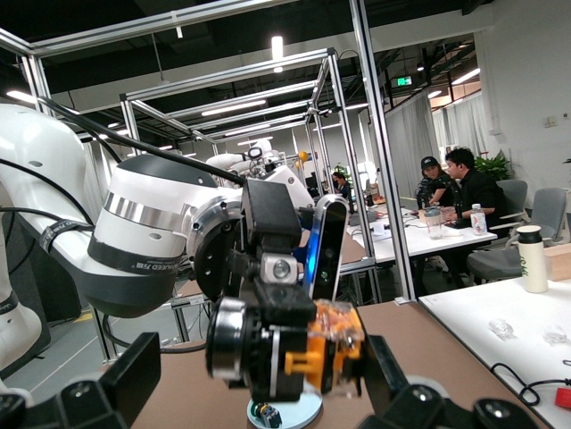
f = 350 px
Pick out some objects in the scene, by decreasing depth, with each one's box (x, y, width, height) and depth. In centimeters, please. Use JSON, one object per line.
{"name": "clear plastic bottle", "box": [425, 203, 18, 37], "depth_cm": 226.3}
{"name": "clear plastic bottle", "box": [470, 204, 17, 31], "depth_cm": 218.1}
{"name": "white tumbler", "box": [517, 225, 31, 68], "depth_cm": 116.1}
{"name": "crumpled clear plastic", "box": [489, 318, 26, 22], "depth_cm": 97.1}
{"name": "crumpled clear plastic", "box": [543, 324, 24, 20], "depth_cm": 90.5}

